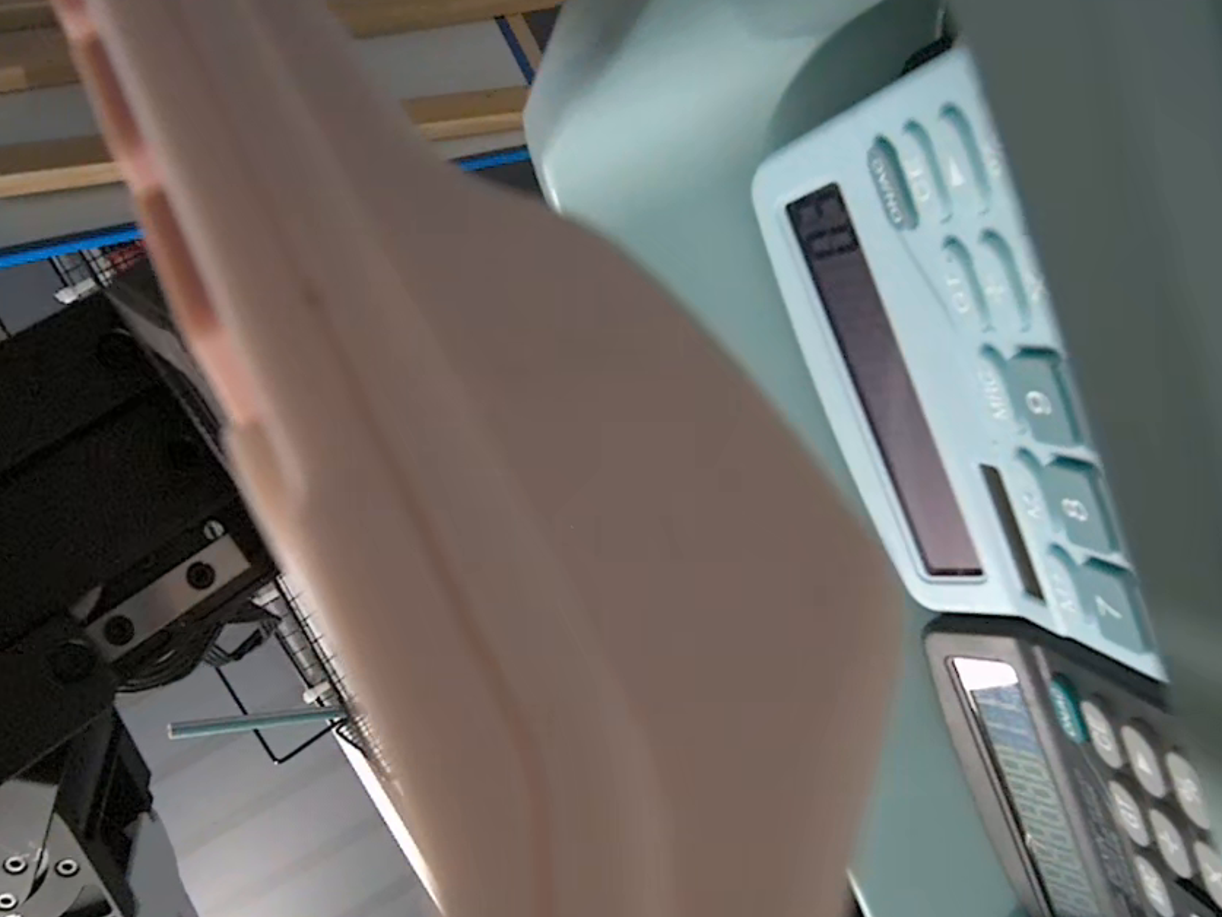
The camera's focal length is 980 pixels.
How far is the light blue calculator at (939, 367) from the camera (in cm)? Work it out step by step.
Physical span ≈ 11.5 cm
Opposite edges: (855, 108), (1021, 617)
Span in pixels = sqrt((1021 - 855)^2 + (617 - 108)^2) = 535 px
Distance = focal length * physical span / span in pixels = 980 * 11.5 / 535 = 21.1 cm
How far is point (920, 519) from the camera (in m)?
0.25
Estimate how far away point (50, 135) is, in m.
0.42
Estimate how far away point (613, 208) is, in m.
0.24
